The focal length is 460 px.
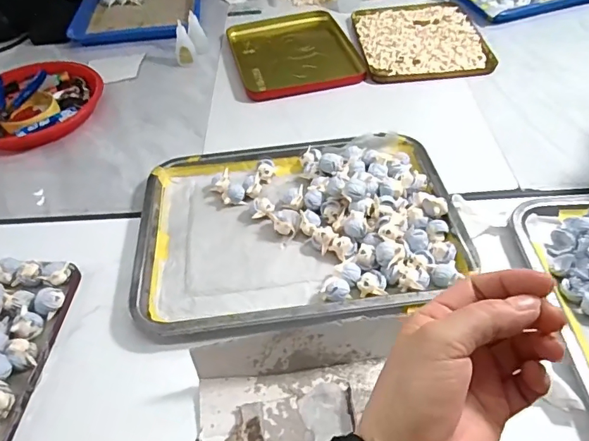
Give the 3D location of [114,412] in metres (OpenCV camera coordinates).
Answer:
(-0.165, 0.176, 0.413)

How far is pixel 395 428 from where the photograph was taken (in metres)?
0.200

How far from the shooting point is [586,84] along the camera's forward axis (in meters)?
0.705

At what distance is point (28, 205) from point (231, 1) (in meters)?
0.668

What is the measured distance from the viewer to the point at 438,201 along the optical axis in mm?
505

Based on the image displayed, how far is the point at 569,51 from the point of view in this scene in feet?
2.554

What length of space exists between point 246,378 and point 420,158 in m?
0.348

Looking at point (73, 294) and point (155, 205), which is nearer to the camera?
point (73, 294)

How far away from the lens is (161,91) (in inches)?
30.74

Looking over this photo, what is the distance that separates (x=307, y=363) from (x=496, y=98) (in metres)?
0.512

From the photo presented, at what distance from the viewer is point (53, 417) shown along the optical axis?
1.301 ft

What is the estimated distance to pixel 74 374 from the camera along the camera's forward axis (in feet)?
1.374

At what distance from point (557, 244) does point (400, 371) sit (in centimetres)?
36.5

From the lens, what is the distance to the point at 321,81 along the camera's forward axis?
773 mm

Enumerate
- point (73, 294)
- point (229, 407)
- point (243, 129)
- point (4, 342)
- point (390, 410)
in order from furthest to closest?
point (243, 129), point (73, 294), point (4, 342), point (229, 407), point (390, 410)

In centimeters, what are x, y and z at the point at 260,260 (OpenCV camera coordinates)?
(-3.6, 4.3, 48.7)

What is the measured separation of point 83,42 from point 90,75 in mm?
191

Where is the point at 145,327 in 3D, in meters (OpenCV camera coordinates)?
(-0.141, 0.102, 0.429)

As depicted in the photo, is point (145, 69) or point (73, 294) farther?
point (145, 69)

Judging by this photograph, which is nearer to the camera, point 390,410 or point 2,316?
point 390,410

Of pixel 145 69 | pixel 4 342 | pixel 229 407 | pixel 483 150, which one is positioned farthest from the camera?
pixel 145 69

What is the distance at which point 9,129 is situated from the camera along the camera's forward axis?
721 millimetres

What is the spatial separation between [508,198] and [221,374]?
37.7cm
